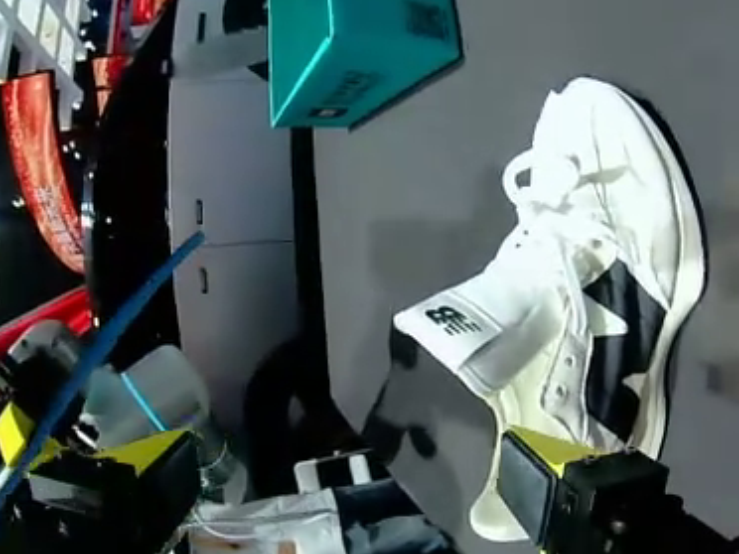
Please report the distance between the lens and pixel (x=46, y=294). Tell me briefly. Maybe 4.4 m.
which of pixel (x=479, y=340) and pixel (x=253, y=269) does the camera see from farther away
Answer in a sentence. My answer is pixel (x=253, y=269).
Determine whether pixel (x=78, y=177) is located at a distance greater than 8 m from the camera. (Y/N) N
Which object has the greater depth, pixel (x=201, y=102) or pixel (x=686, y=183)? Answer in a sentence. My answer is pixel (x=201, y=102).
